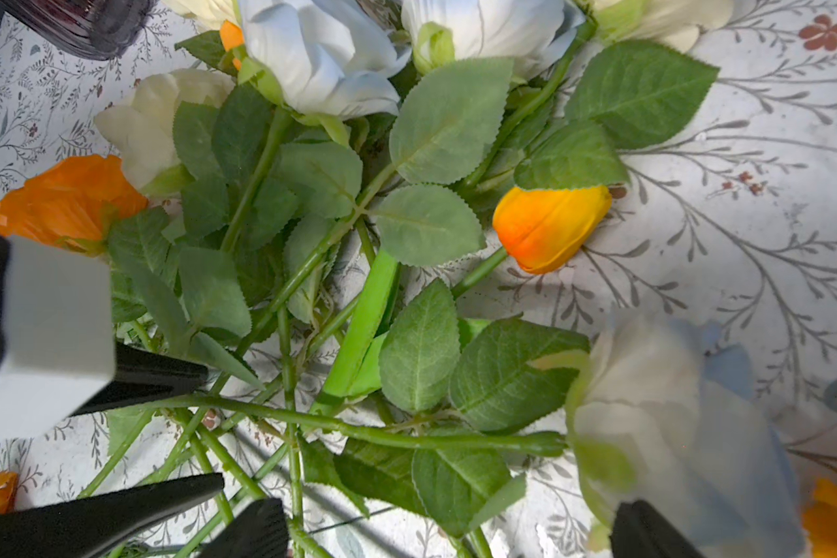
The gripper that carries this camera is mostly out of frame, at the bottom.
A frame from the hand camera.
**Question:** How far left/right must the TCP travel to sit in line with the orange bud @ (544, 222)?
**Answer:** right by 0.033 m

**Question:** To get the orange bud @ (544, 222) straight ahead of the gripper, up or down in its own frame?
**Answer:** up

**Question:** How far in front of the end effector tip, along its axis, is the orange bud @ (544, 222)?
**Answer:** 0.092 m

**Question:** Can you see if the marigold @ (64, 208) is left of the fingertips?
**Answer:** yes

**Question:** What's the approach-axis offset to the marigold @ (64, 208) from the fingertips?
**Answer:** 0.204 m

